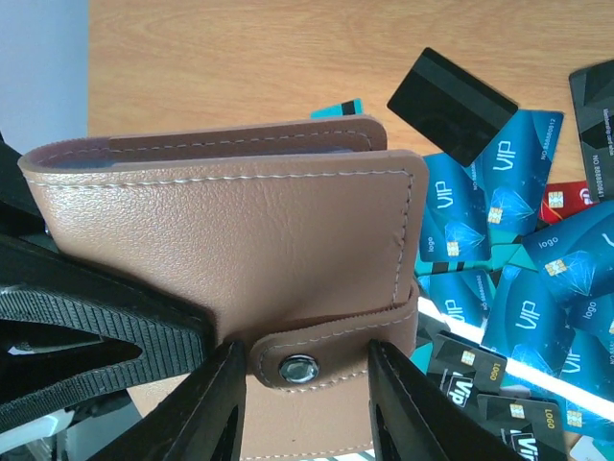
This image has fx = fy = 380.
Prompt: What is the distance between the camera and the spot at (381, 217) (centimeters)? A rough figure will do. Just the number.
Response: 7

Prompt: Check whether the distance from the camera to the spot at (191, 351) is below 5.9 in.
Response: yes

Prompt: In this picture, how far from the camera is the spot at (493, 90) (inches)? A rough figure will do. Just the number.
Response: 11

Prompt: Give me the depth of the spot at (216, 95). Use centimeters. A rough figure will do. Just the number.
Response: 42

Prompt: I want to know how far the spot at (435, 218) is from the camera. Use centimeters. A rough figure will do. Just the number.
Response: 30

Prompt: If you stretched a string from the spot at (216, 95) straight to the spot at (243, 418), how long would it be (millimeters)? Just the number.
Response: 385

